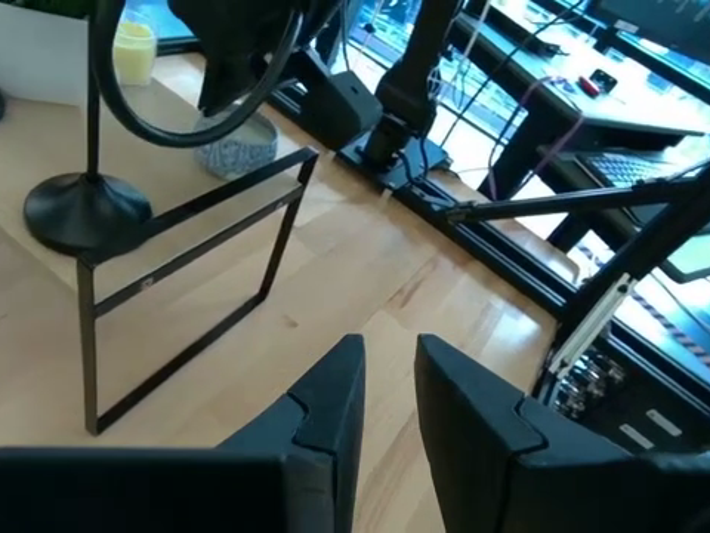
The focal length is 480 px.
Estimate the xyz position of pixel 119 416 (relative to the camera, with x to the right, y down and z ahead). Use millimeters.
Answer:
(-177, 113, 352)

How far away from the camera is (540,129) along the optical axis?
0.940 metres

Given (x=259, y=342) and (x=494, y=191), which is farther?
(x=494, y=191)

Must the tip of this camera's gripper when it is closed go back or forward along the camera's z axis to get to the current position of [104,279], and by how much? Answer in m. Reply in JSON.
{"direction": "forward", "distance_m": 0.148}

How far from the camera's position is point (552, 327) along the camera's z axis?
0.656 metres

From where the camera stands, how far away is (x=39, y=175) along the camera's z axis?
29.2 cm

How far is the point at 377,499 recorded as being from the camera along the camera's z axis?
1.280 feet

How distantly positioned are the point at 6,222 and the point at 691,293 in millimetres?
3451

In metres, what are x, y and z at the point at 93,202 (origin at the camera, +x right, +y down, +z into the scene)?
(-0.147, -0.036, 0.266)

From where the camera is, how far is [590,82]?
1044 mm

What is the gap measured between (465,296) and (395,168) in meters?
0.237

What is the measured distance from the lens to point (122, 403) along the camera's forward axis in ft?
1.182

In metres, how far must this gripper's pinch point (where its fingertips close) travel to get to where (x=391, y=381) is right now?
0.384

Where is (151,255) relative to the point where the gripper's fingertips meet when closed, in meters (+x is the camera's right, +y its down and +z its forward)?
(-0.129, -0.027, 0.173)

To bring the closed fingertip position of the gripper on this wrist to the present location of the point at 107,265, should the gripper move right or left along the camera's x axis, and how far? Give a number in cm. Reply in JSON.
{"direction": "left", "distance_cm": 14.7}

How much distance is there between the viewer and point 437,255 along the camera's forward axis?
663mm

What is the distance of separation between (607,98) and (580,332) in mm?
676

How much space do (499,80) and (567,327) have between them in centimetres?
57.3

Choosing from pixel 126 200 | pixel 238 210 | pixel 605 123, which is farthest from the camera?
pixel 605 123

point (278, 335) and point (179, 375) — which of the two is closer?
point (179, 375)

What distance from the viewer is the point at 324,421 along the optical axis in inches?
2.55

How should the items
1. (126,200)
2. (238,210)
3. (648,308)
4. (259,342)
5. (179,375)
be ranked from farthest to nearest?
(648,308), (259,342), (179,375), (238,210), (126,200)

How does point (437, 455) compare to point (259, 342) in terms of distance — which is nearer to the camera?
point (437, 455)

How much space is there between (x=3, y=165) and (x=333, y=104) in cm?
20.7

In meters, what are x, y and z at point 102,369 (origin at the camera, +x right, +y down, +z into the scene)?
(-0.201, 0.082, 0.373)

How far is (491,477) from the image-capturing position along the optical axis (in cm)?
6.4

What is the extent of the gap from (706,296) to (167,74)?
11.000 ft
